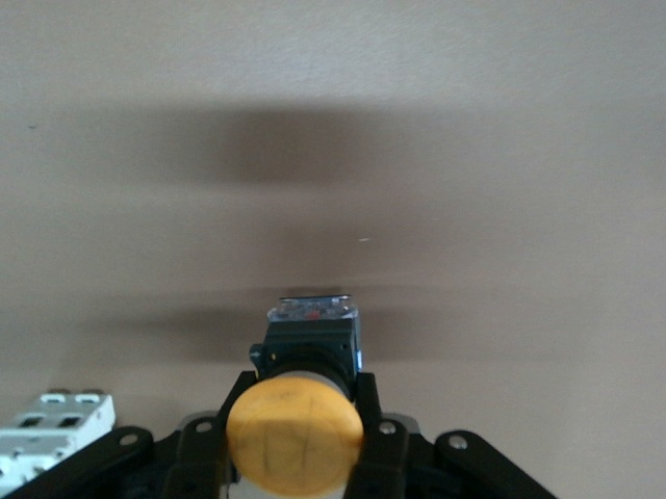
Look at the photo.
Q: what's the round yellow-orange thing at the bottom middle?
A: It looks like a plain round cap or button on the front of a black part.
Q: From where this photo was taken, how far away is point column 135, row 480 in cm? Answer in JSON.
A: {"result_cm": 10.2}
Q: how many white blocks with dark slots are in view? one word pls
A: One
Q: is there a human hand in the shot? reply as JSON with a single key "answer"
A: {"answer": "no"}
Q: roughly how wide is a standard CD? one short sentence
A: A standard CD is about 12 cm across.
